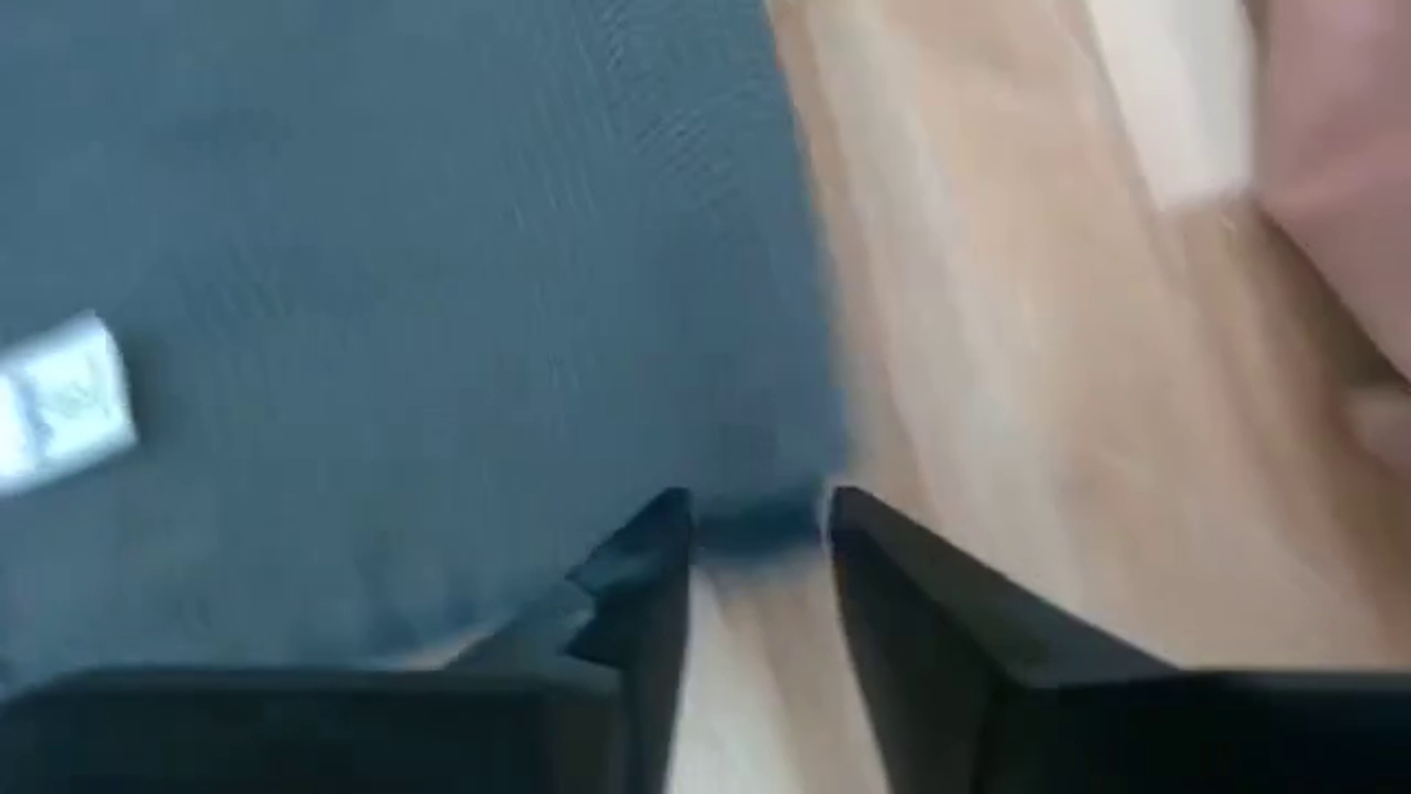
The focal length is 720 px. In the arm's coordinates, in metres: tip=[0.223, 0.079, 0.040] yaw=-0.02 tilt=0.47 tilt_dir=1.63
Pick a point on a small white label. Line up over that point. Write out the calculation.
Small white label: pixel (62, 402)
Where the gripper would land: (761, 506)
Gap right in the picture ≈ -0.154 m
Gap up in the picture ≈ 0.022 m
Picture right, in the arm's axes = (cos(yaw), sin(yaw)) = (cos(-0.02), sin(-0.02)) = (1.000, -0.020)
Picture up, in the arm's axes = (-sin(yaw), cos(yaw)) = (0.020, 1.000)
Move = gap right · picture right + gap up · picture up = -0.154 · (1.000, -0.020) + 0.022 · (0.020, 1.000) = (-0.154, 0.025) m
New position = tip + move = (0.223, 0.079) + (-0.154, 0.025) = (0.069, 0.104) m
Length of the move = √((-0.154)² + 0.025²) = 0.156 m
Lined up before moving (within 0.02 m)? 0.156 ≥ 0.02, so no
